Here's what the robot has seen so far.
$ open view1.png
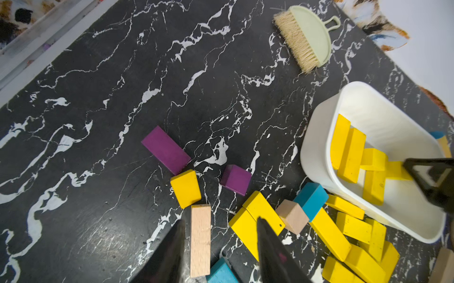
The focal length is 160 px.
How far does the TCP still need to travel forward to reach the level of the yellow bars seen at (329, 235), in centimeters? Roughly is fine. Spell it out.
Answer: nine centimetres
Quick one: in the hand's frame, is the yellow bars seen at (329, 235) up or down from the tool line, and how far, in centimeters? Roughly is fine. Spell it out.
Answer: down fifteen centimetres
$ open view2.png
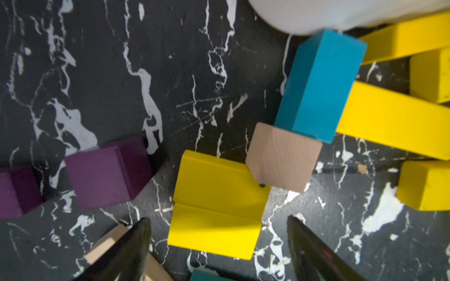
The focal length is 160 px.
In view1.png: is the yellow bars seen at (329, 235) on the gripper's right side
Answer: yes
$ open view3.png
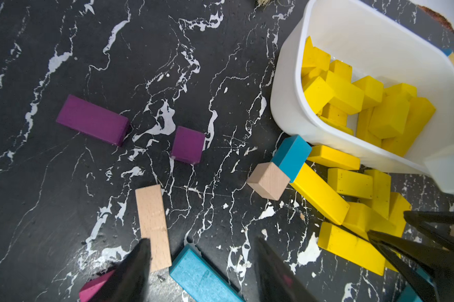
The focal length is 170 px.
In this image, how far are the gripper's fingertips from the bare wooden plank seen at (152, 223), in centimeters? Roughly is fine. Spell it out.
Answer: nine centimetres
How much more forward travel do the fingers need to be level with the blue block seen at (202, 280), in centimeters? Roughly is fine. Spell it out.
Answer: four centimetres
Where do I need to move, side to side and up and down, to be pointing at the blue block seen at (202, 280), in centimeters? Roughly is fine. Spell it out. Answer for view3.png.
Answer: left zero centimetres, down ten centimetres
